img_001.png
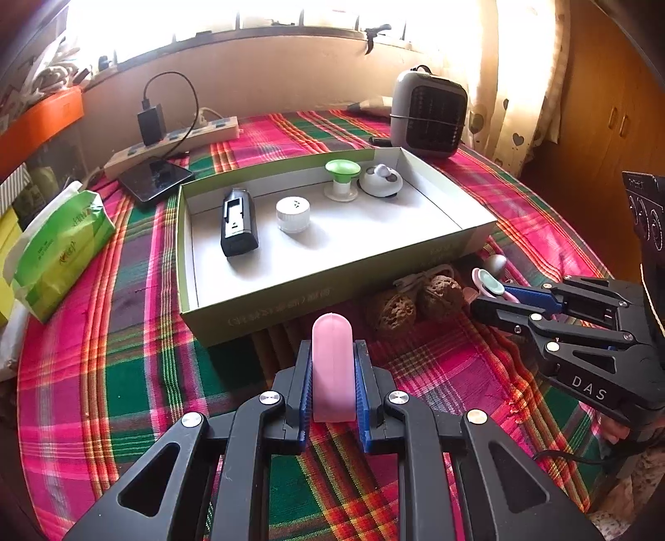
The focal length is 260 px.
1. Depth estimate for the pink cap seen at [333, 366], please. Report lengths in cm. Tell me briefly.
10.2cm from the camera.
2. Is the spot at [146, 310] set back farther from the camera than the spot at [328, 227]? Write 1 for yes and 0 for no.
0
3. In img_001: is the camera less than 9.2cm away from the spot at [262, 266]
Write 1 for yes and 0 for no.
0
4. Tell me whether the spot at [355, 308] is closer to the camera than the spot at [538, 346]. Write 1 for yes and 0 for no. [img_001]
0
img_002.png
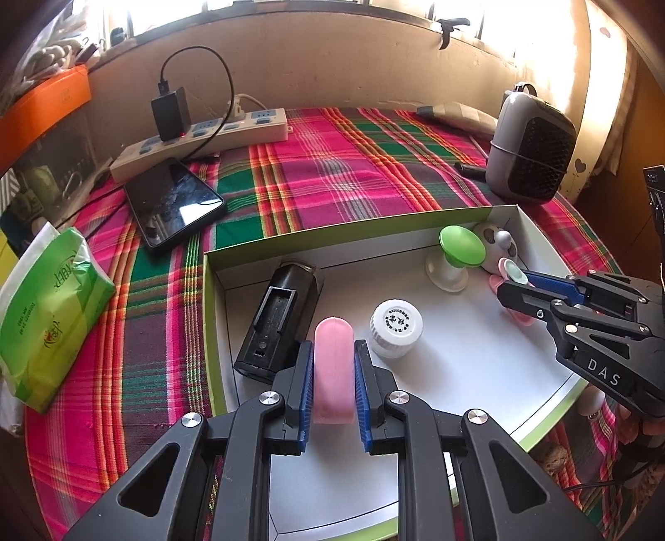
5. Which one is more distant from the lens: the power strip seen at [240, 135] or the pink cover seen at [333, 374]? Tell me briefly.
That's the power strip.
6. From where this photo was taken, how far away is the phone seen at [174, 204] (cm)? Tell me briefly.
18.9cm, roughly.
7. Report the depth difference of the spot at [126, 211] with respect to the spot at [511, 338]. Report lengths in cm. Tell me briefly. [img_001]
By about 7.1cm.
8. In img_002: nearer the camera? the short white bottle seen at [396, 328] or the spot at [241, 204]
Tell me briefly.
The short white bottle seen at [396, 328] is nearer.
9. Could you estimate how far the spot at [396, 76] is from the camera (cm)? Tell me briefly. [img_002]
Depth: 36.8cm.
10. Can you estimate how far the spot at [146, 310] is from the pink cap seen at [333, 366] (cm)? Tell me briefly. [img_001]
About 14.2cm.
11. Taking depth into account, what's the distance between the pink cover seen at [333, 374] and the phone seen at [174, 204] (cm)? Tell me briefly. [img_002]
They're about 19.7cm apart.
